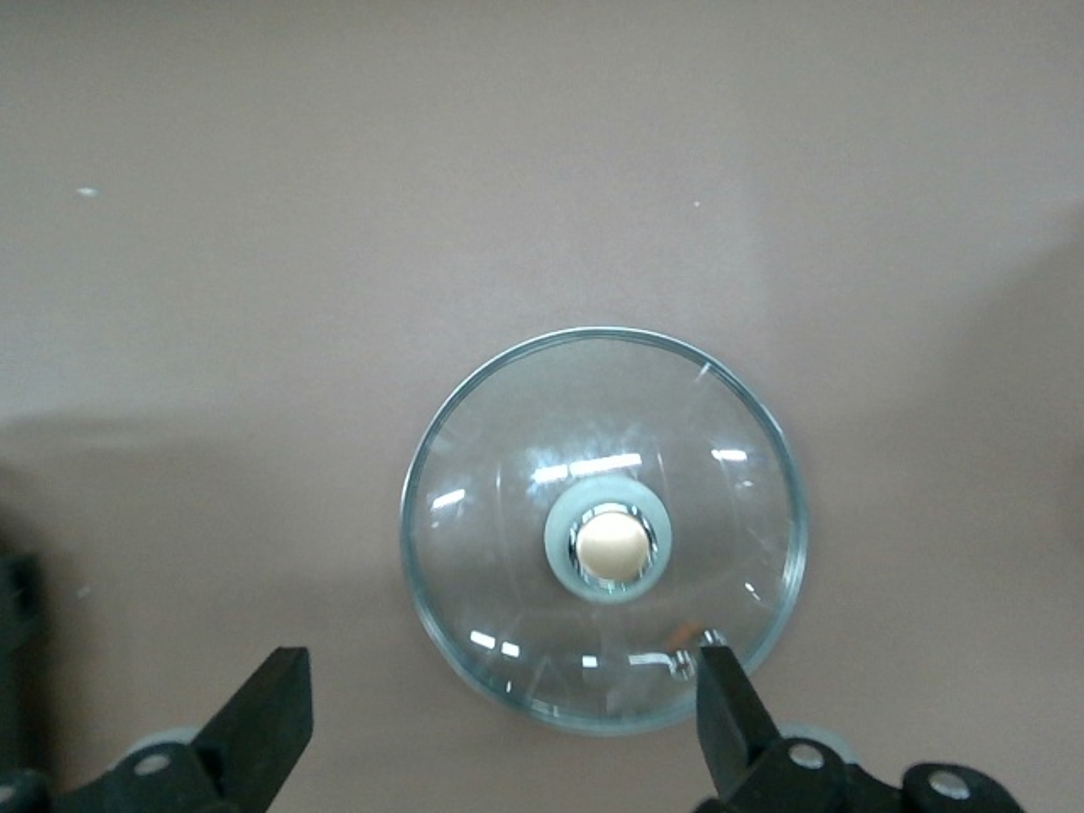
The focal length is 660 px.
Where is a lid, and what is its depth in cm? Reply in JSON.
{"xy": [603, 508], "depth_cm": 35.2}
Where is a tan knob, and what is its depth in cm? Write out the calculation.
Location: (612, 541)
Edge pixels: (575, 547), (649, 547)
Size in pixels = 649 − 575 = 74 px
True size ≈ 3.9 cm
Depth = focal length × true size ÷ size in pixels = 660 × 3.9 ÷ 74 = 34.8 cm
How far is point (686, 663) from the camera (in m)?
0.393
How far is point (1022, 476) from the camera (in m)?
0.394
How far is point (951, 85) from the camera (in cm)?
40.0
